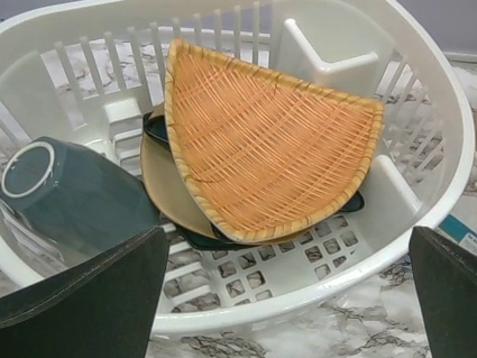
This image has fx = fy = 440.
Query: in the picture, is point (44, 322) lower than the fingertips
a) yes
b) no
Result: a) yes
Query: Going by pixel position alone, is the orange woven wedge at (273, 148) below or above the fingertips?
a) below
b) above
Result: b) above
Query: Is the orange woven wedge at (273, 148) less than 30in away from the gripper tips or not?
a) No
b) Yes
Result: b) Yes
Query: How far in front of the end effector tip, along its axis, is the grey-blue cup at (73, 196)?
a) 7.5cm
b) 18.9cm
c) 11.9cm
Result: c) 11.9cm
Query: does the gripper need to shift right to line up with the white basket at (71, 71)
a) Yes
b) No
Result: b) No
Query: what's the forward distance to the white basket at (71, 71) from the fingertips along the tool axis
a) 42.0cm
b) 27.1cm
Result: b) 27.1cm
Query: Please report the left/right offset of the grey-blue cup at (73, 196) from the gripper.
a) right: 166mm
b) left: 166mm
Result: b) left: 166mm
